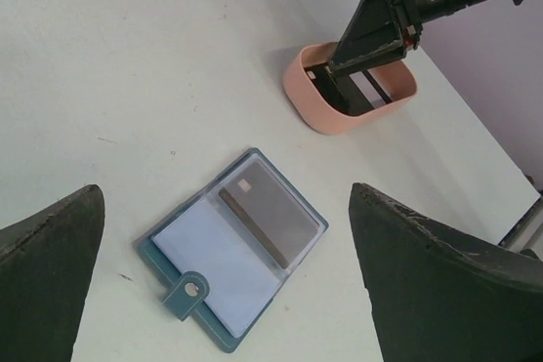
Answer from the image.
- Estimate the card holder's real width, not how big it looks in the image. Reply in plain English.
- Something like 10.3 cm.
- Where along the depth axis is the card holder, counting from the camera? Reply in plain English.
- The depth is 33.1 cm.
